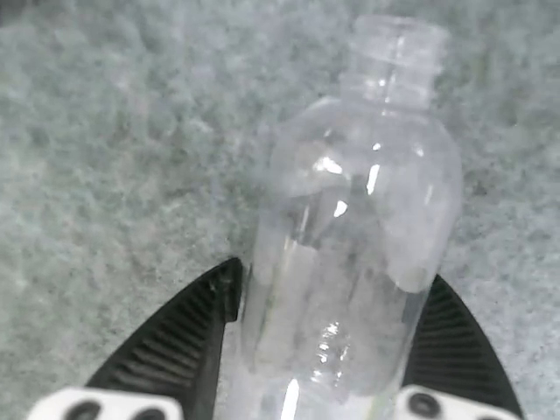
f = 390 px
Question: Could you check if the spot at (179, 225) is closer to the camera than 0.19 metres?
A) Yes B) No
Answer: A)

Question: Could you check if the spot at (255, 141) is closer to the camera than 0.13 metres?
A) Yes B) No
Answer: A)

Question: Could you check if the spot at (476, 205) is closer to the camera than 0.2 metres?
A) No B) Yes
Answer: B)

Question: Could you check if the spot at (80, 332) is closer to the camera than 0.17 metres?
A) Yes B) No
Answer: A)

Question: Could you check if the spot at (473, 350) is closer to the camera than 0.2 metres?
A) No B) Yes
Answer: B)

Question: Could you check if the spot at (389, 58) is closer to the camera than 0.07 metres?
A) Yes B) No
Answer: B)

